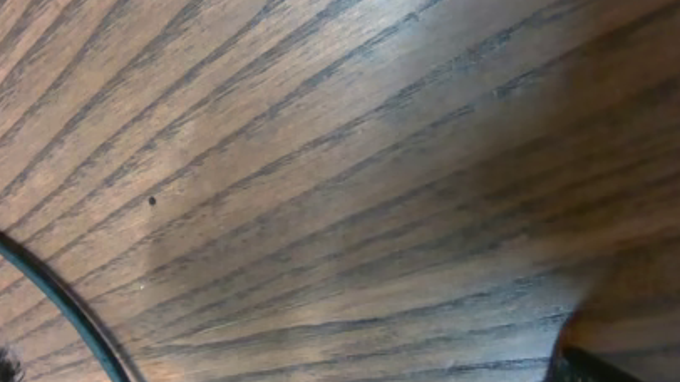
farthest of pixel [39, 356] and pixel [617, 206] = pixel [39, 356]
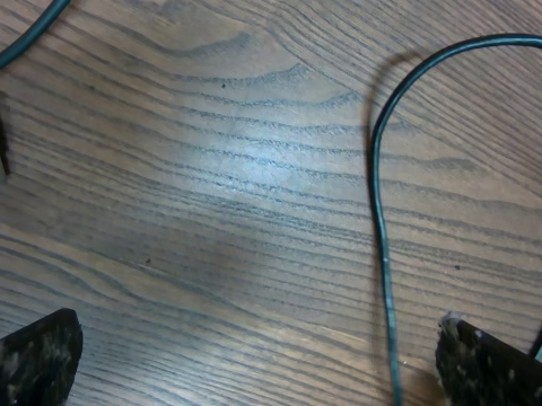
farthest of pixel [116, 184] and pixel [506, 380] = pixel [116, 184]
